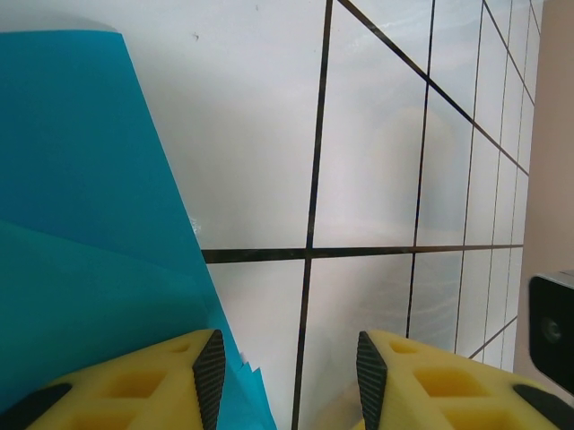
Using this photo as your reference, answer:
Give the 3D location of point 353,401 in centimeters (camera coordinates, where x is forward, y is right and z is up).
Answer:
(16.5, 3.2, -8.7)

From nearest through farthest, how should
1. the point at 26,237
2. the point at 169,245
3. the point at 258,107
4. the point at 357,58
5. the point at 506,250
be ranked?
1. the point at 26,237
2. the point at 169,245
3. the point at 258,107
4. the point at 357,58
5. the point at 506,250

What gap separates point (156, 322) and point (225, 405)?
0.039 metres

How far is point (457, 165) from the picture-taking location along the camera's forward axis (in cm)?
25.7

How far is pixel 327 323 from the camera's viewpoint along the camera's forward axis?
5.69 inches

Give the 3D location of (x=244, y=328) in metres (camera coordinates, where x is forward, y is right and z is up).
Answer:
(0.111, -0.013, -0.035)

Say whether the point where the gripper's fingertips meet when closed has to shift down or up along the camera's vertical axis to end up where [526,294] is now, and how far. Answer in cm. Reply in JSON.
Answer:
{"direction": "down", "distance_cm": 8.1}

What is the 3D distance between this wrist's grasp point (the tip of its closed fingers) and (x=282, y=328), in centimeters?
3.0

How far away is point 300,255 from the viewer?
0.423 ft

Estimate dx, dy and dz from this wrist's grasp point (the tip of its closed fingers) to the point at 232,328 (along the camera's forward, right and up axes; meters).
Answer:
(0.013, -0.017, 0.001)

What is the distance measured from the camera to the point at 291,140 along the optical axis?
0.399ft

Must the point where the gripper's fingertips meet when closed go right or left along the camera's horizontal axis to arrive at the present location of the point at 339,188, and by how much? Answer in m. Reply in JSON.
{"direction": "right", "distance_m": 0.021}

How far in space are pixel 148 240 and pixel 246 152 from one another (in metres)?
0.040

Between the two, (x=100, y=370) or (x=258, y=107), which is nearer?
(x=100, y=370)

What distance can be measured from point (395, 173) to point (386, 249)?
0.039 m

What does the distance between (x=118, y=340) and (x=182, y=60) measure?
69mm

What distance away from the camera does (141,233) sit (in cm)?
8.3

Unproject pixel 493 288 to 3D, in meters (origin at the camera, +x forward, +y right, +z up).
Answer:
(0.374, 0.221, -0.075)

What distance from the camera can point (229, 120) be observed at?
10.1 cm

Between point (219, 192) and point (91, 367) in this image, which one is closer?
point (91, 367)

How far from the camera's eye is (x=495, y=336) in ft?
1.301

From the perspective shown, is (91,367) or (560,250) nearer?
(91,367)

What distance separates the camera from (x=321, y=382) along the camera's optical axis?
0.472 ft

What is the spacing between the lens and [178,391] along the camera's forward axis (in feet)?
0.209

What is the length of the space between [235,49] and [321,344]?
111mm

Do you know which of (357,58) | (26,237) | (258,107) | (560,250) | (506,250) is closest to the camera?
(26,237)

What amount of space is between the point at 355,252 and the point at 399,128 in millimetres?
72
